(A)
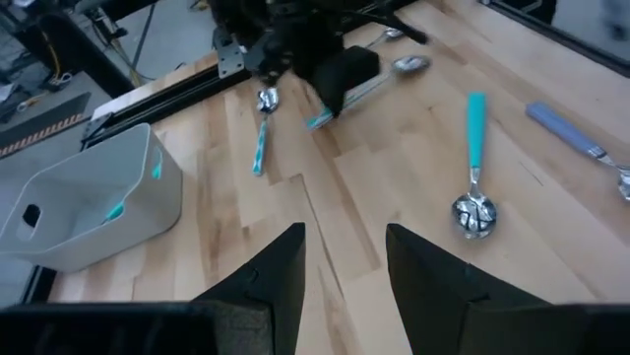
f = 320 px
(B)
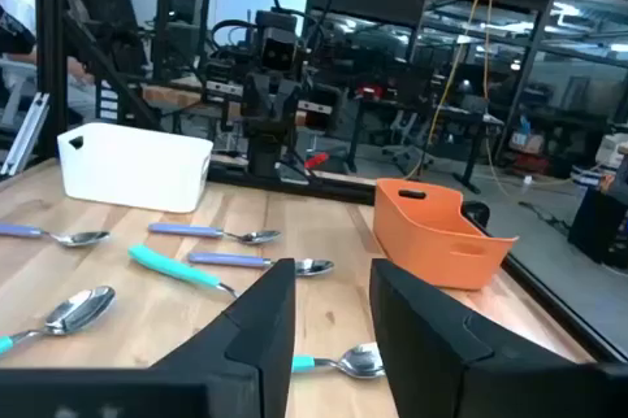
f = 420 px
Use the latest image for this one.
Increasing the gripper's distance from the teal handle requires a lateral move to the right.
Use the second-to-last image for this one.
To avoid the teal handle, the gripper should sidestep left.
